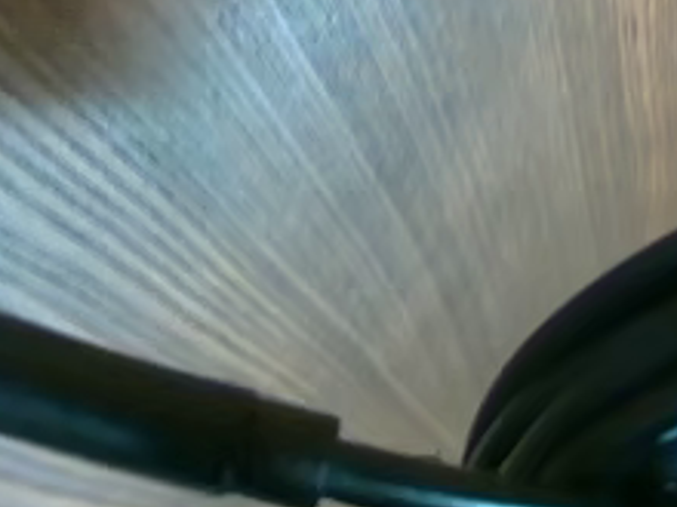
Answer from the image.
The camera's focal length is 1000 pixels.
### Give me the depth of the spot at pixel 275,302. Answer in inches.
12.3 in

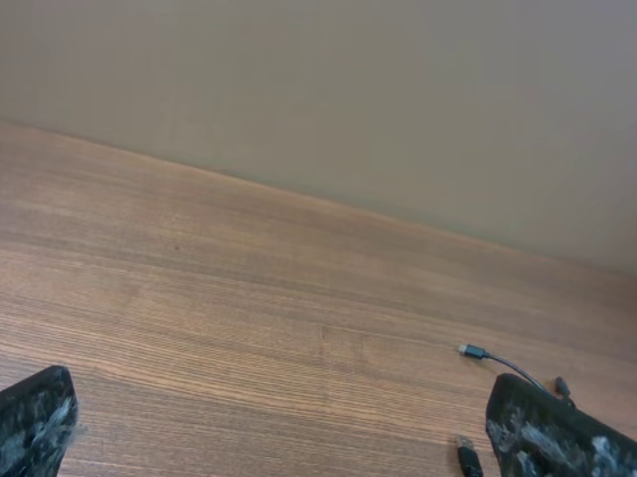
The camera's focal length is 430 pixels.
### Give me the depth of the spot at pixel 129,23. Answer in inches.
20.2 in

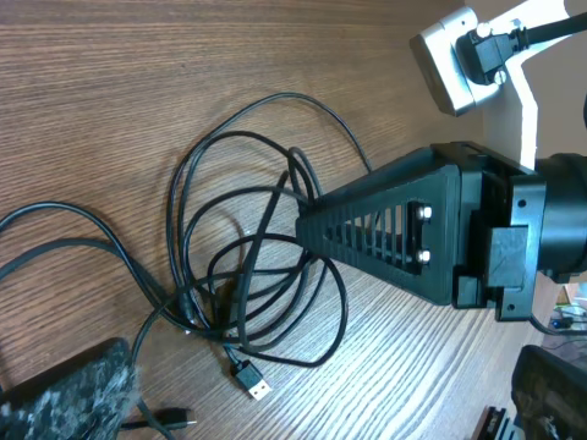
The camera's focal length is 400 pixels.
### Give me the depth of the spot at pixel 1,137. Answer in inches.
8.3 in

